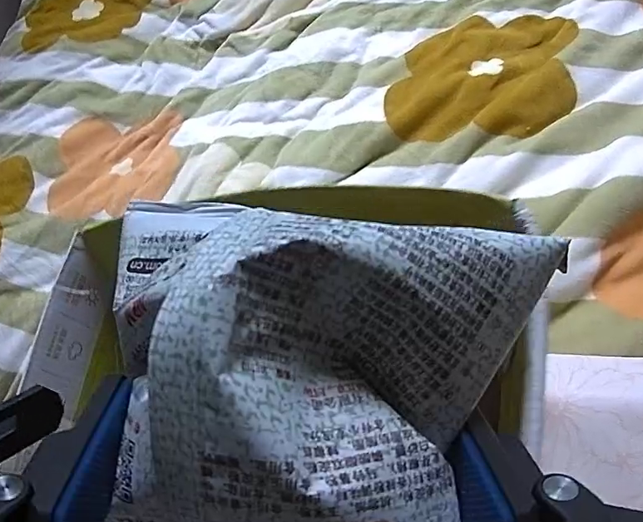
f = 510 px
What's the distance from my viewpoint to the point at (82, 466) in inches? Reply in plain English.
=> The depth of the point at (82, 466) is 3.1 inches.
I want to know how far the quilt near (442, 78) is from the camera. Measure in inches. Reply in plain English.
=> The distance from the camera to the quilt near (442, 78) comes out to 24.6 inches.
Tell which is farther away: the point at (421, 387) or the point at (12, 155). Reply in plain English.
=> For the point at (421, 387) versus the point at (12, 155), the deeper object is the point at (12, 155).
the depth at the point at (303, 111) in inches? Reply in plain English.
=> Along the camera's viewing axis, the point at (303, 111) is 27.5 inches out.
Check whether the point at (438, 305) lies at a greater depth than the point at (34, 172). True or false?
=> False.
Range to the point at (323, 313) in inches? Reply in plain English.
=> The point at (323, 313) is at a depth of 3.6 inches.
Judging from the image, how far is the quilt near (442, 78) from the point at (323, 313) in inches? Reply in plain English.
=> As the crow flies, the quilt near (442, 78) to the point at (323, 313) is 23.9 inches.
